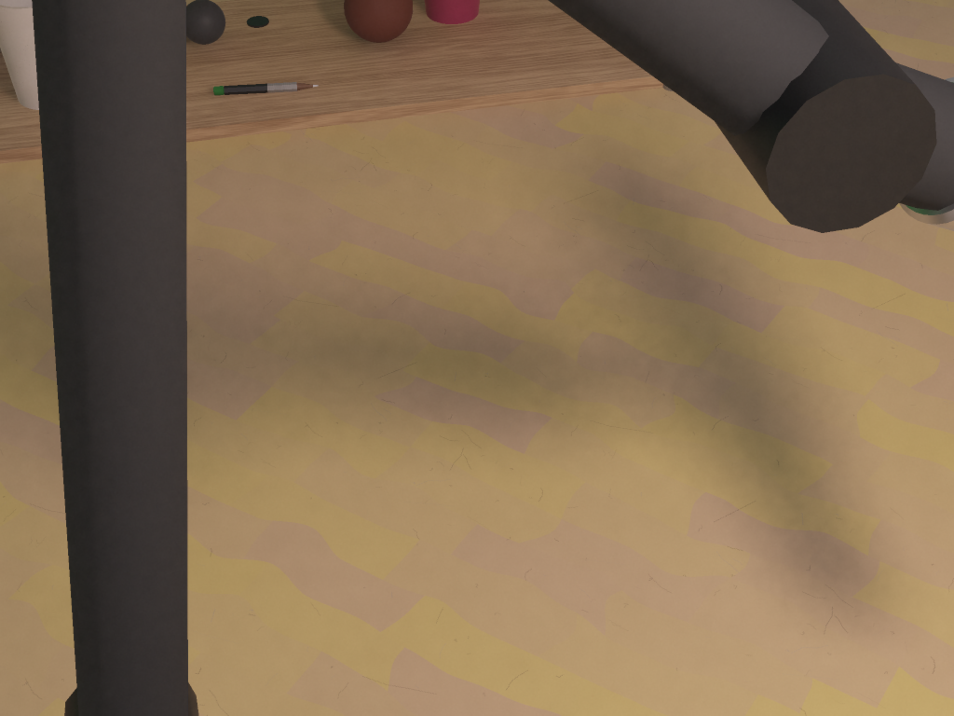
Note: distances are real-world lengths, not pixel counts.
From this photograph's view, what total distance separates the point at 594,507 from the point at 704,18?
0.58m

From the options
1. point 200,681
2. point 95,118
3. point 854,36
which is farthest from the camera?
point 200,681

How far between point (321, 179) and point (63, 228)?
0.84 m

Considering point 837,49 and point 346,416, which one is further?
point 346,416

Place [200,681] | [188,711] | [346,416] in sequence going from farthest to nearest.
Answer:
[346,416], [200,681], [188,711]

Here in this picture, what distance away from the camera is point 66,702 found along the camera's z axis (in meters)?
0.78

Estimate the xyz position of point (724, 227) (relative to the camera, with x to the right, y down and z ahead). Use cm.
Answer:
(20.6, -10.8, 134.0)

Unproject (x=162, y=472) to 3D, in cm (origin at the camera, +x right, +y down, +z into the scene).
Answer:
(-12.4, 4.5, 63.6)

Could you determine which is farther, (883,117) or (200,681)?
(200,681)

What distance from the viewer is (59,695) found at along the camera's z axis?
0.96 meters

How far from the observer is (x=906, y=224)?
1.34 meters

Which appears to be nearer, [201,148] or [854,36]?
[854,36]

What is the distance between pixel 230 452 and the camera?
3.698ft

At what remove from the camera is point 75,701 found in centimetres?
77.5

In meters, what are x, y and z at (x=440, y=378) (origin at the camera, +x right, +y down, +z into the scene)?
(-0.027, 0.015, 1.190)

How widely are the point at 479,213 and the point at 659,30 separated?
2.686 ft

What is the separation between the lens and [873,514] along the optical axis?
1.08 metres

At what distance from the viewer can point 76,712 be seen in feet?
2.53

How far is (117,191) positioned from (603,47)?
1066 mm

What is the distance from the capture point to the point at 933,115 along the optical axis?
56.8cm

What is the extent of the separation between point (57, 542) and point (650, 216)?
1.862 feet

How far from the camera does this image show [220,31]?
5.083 ft

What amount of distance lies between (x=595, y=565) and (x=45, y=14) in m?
0.62
